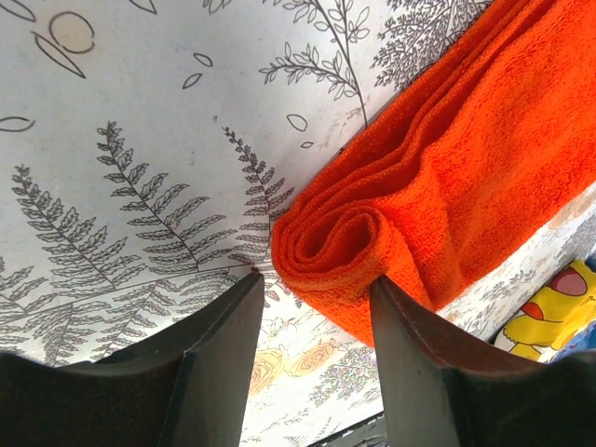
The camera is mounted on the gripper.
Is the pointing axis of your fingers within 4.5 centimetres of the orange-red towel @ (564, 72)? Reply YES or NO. NO
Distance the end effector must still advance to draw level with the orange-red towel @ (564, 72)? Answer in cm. 6.8
